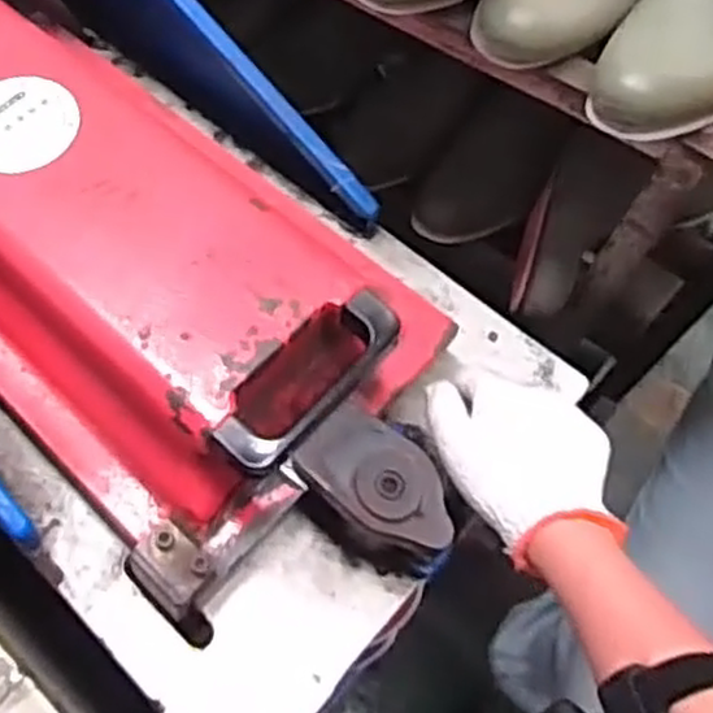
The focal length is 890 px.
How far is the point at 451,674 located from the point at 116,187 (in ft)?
3.699

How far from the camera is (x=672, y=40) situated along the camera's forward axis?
58.4cm

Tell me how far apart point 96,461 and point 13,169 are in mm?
229

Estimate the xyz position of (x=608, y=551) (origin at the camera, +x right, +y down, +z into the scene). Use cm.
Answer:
(13.6, 10.6, 57.5)

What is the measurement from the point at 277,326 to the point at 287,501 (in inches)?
5.13

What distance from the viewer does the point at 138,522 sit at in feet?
2.060

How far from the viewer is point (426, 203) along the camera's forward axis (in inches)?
33.13

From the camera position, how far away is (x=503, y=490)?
0.623 m

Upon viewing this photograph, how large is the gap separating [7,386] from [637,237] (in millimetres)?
487

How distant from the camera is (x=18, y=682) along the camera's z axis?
24.64 inches

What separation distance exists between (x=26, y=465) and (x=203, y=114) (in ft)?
1.216

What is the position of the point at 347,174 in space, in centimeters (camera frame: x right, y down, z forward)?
(-1.0, -15.7, 76.8)

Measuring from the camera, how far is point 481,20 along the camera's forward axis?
609 mm

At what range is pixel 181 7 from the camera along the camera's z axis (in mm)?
742

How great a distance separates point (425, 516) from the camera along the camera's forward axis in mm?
629

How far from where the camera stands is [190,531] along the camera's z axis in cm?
63.0

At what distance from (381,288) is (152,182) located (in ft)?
0.653

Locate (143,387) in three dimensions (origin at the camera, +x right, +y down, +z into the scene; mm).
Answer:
(-142, 20, 586)
